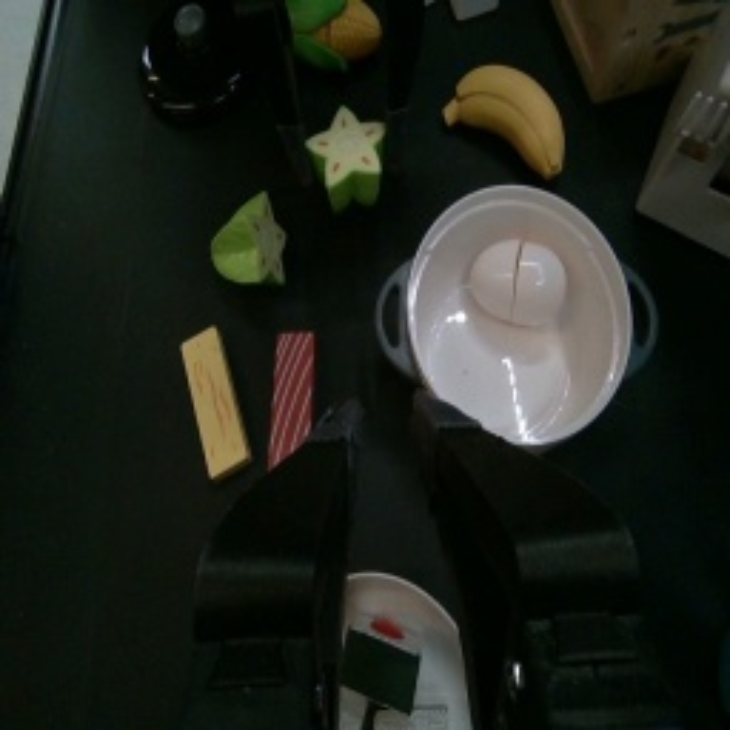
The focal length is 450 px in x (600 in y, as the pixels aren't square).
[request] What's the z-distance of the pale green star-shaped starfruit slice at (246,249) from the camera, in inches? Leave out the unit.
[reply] 11
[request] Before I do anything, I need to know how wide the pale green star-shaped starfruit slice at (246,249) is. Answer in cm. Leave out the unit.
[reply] 4
